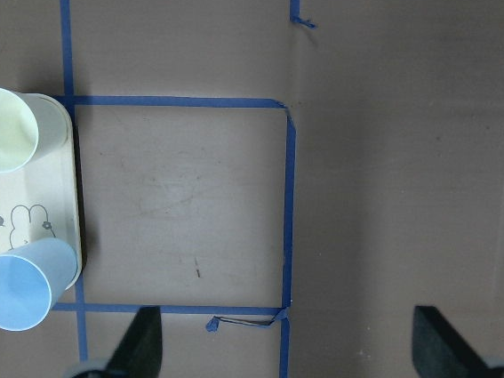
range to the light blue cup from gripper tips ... 39.5 centimetres.
